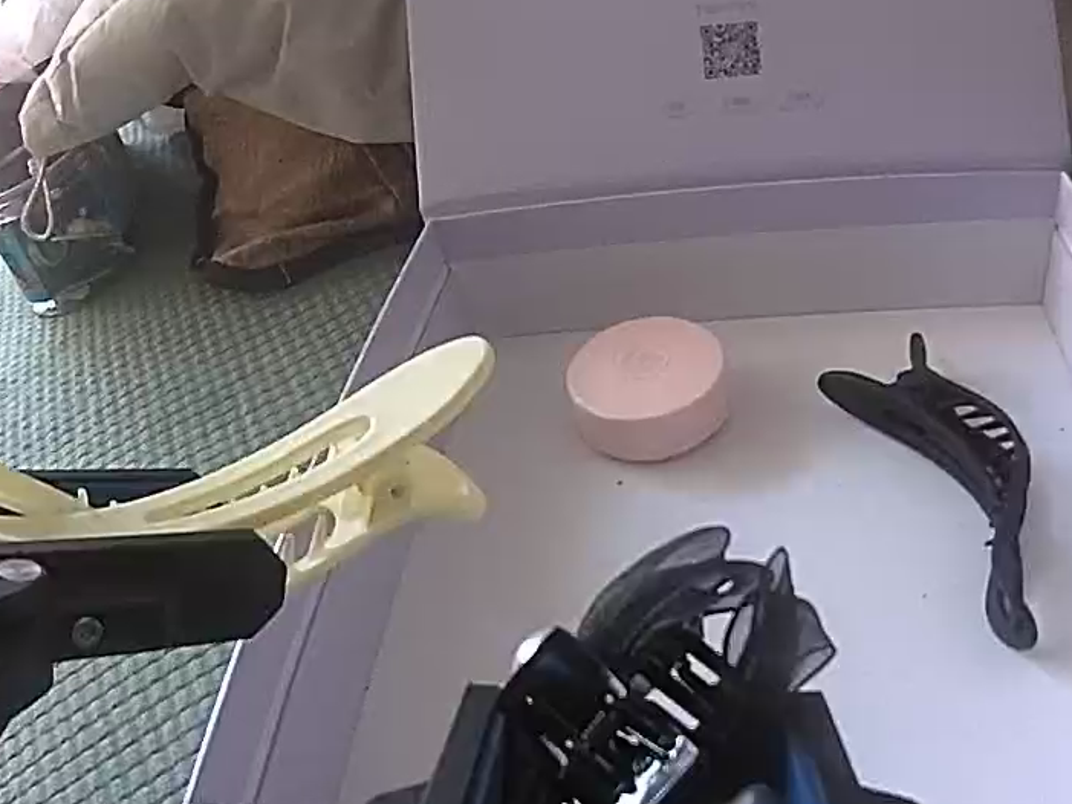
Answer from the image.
To move the black hair clip away from the middle of the image, do I slide it left or right?
=> Right
If you stood in front of the camera looking at it, would the black hair clip be on your right?
=> No
